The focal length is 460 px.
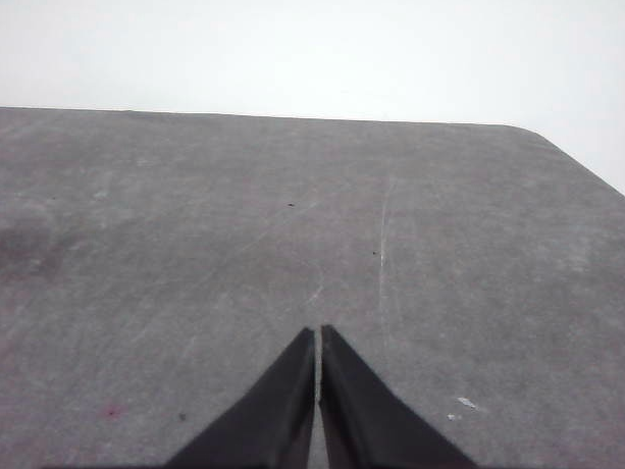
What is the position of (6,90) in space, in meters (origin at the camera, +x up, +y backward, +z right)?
(0.209, -0.672, -0.443)

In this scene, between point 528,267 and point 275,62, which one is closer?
point 528,267

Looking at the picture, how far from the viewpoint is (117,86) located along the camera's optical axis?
2.204 feet

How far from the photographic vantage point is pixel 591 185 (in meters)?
0.543

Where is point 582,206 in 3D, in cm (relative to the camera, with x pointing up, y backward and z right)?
(3.0, -49.1, 28.8)

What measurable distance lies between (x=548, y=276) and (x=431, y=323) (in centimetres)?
12.5

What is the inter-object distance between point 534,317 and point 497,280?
0.045 meters

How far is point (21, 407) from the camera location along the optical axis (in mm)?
244

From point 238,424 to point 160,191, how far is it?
422mm

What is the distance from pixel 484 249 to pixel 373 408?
352 millimetres

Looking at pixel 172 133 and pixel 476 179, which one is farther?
pixel 172 133

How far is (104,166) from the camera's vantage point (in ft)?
1.678

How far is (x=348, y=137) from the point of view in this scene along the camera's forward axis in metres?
0.642

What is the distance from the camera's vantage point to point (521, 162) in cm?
59.5

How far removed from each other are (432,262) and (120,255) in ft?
0.827

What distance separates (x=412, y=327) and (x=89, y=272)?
0.239 meters

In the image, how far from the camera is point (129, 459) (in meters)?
0.223

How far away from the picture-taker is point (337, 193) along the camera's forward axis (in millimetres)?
486

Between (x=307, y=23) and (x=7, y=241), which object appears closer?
(x=7, y=241)

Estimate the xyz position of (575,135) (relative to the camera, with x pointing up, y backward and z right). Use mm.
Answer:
(154, -712, 406)

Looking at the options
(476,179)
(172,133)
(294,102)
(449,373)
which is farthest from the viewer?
(294,102)

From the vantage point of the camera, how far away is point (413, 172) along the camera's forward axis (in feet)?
1.785

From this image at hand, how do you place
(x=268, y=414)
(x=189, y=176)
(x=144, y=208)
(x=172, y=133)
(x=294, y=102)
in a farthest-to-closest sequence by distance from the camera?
(x=294, y=102)
(x=172, y=133)
(x=189, y=176)
(x=144, y=208)
(x=268, y=414)
